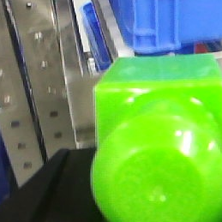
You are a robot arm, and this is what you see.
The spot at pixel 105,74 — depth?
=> about 110 mm
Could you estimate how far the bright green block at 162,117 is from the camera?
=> about 92 mm
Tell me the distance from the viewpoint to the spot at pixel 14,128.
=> about 660 mm
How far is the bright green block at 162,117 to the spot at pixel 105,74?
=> about 24 mm
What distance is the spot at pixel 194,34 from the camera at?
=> about 553 mm
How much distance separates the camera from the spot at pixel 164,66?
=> about 111 mm
